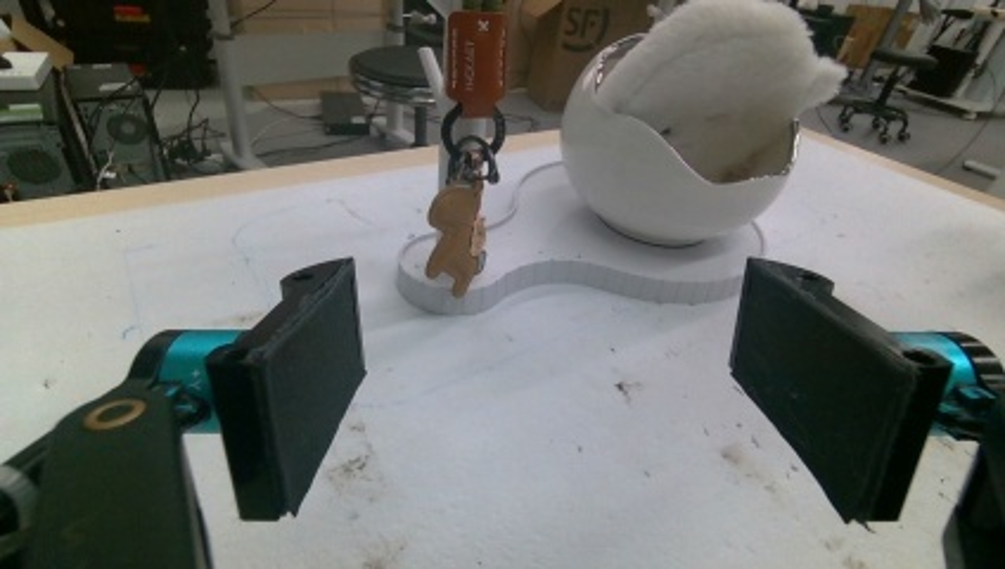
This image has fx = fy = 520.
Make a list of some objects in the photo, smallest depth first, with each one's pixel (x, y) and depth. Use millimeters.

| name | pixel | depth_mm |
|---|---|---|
| brown keychain | [453, 212] | 228 |
| white plush toy | [721, 79] | 246 |
| white ceramic bowl | [619, 164] | 272 |
| black round stool | [397, 74] | 1017 |
| black computer tower | [41, 150] | 1075 |
| black computer tower | [114, 112] | 1261 |
| black office chair | [882, 114] | 3136 |
| black computer tower | [954, 65] | 3458 |

